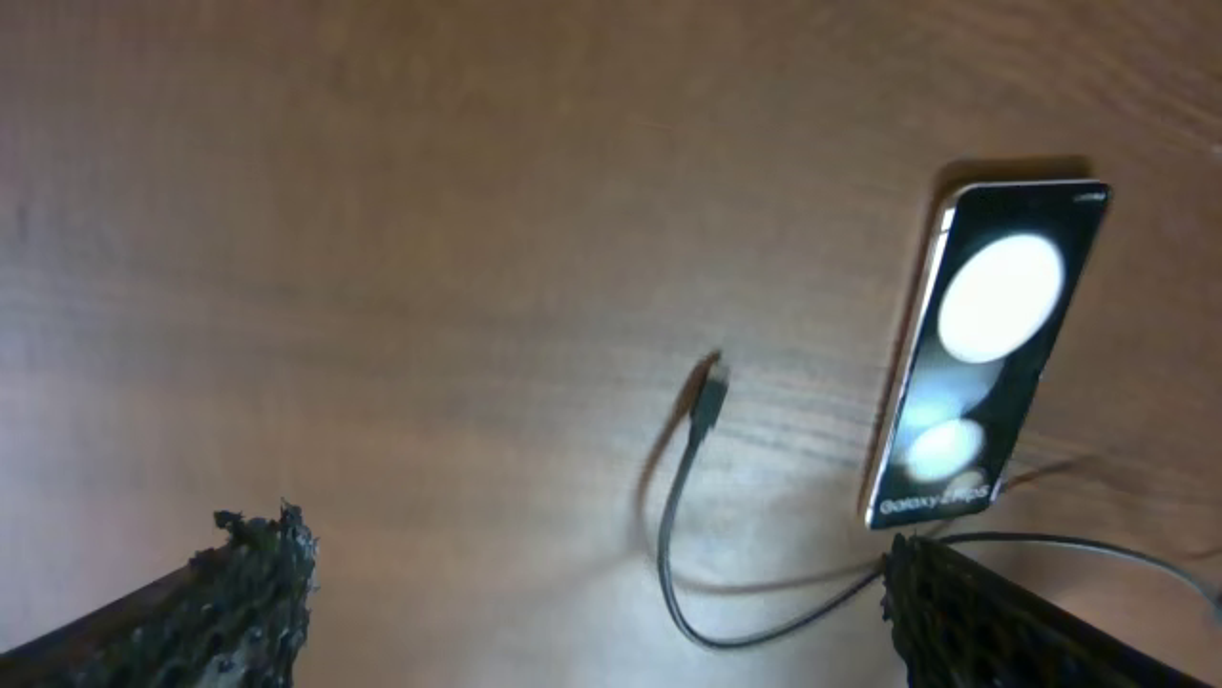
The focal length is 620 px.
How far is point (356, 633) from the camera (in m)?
0.261
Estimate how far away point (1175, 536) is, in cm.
37.0
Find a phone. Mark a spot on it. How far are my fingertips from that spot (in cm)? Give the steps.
Where the fingertips would meet: at (605, 564), depth ≈ 9.5 cm
Phone: at (1016, 228), depth ≈ 24.1 cm
Ahead = object depth - fingertip depth = 24.1 - 9.5 = 14.6 cm
Right of the fingertips ≈ 16.0 cm
Down from the fingertips ≈ -7.9 cm
Straight-line distance = √(ahead² + right² + down²) = √(14.6² + 16.0² + (-7.9)²) = 23.1 cm
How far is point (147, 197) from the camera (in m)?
0.176
